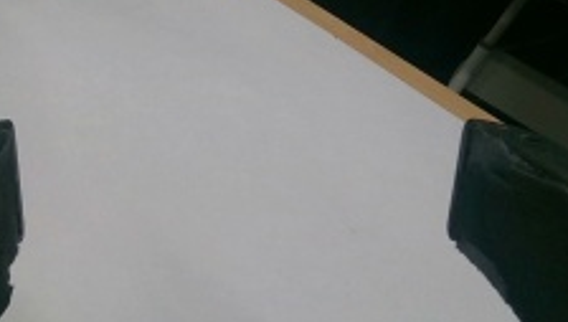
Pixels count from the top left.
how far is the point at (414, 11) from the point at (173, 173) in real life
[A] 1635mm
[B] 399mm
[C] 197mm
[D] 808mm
A
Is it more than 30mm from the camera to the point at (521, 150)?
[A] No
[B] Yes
B
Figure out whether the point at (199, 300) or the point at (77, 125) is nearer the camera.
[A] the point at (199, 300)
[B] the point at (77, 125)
A
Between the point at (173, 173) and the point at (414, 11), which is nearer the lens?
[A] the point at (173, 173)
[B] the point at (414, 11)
A
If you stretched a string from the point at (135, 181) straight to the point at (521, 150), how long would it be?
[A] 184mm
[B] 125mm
A
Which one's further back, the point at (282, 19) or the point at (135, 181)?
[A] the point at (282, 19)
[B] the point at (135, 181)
A
